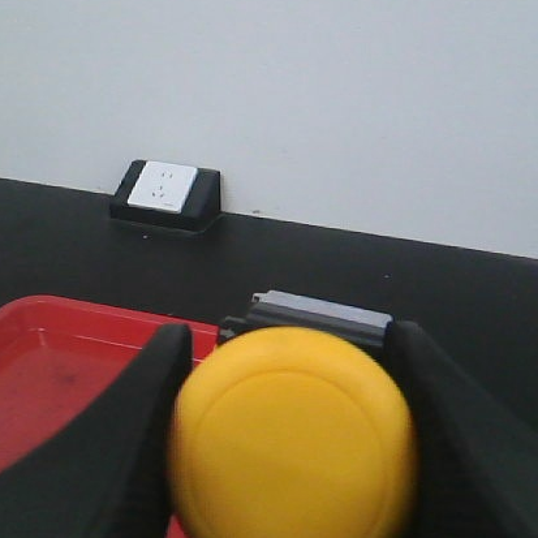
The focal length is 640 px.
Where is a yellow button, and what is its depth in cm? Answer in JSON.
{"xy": [292, 442], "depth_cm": 9.4}
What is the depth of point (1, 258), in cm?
84.3
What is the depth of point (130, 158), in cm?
103.4
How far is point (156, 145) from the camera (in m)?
1.011
